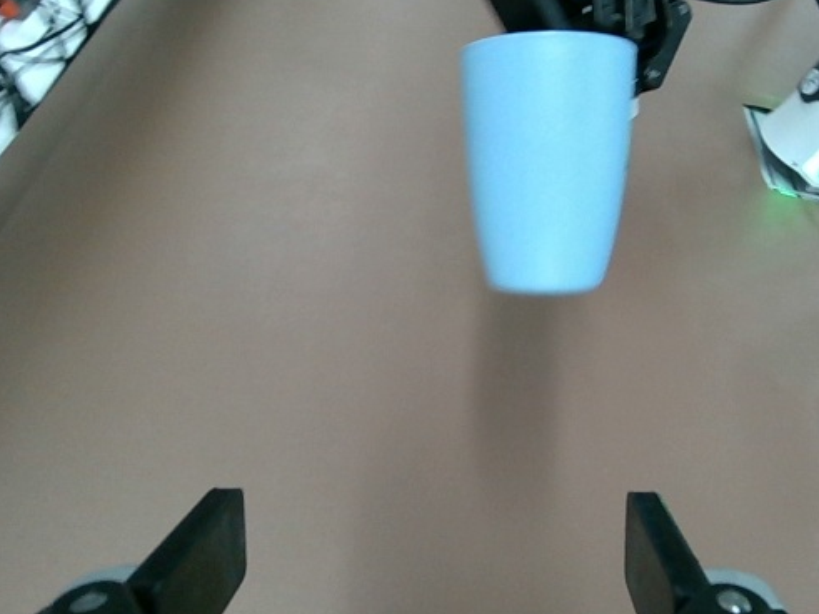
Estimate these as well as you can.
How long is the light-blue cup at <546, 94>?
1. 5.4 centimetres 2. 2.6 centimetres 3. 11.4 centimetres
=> 3
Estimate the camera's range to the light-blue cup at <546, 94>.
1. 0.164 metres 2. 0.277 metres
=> 2
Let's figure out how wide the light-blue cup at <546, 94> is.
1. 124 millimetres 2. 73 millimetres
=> 2
